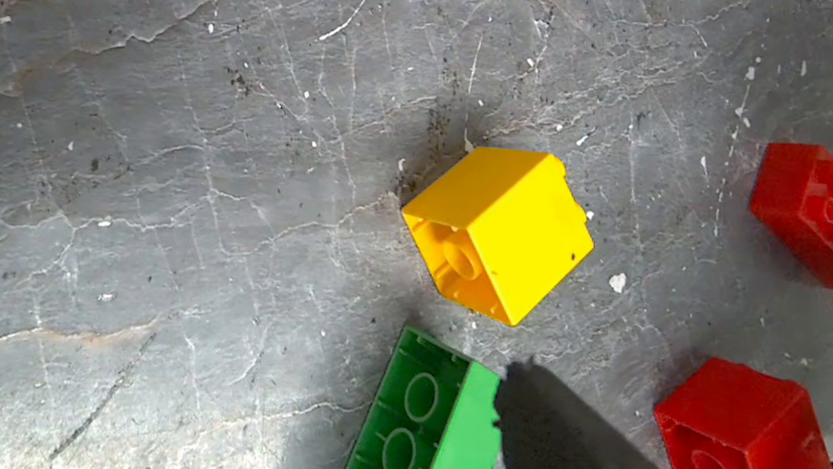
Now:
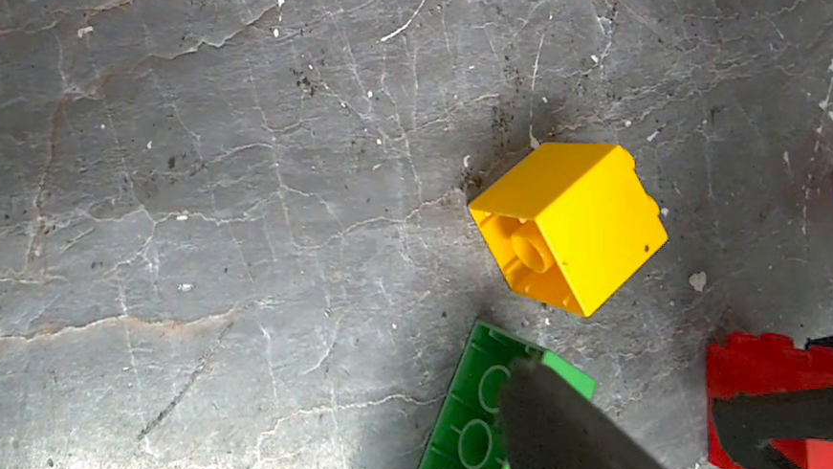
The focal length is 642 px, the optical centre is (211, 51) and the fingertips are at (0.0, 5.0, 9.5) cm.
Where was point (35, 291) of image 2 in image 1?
out of view
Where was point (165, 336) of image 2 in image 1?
[83, 349]
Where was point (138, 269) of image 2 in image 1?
[54, 279]
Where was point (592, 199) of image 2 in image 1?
[524, 206]
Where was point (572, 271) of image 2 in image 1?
[501, 278]
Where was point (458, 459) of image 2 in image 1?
out of view
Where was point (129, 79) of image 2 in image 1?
[50, 75]
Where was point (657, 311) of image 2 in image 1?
[578, 313]
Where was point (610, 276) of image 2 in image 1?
[539, 283]
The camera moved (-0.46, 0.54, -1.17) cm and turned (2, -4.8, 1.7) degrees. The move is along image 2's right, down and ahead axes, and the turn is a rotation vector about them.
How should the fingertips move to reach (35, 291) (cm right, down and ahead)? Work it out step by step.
Match in image 1: out of view, so can't triangulate
Depth by eye: about 17.7 cm
Right of the camera: about -4.8 cm
Down from the camera: about 6.2 cm
Offset = (right, down, depth) - fingertips = (-4.8, 6.2, 17.7) - (0.0, 5.0, 9.5) = (-4.8, 1.2, 8.2) cm
Between the fingers? no
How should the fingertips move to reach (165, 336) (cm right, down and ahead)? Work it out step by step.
Match in image 1: (83, 349)
Lens distortion: small
Without the rotation = (83, 349) rotated by (-2, 4.8, -1.7) degrees = (146, 376)
Disparity in y = 376 - 336 = 40 px
Pixels from centre = 376 - 51 = 325 px
Depth = (focal length * move down - pixels from centre * move ahead) / disparity = (642 * 0.54 - 325 * (-1.17)) / 40 = (346.68 - (-380.25)) / 40 = 726.93 / 40 = 18.2 cm
Right of the camera: about -1.3 cm
Down from the camera: about 7.6 cm
Offset = (right, down, depth) - fingertips = (-1.3, 7.6, 18.2) - (0.0, 5.0, 9.5) = (-1.3, 2.6, 8.7) cm
Between the fingers? no
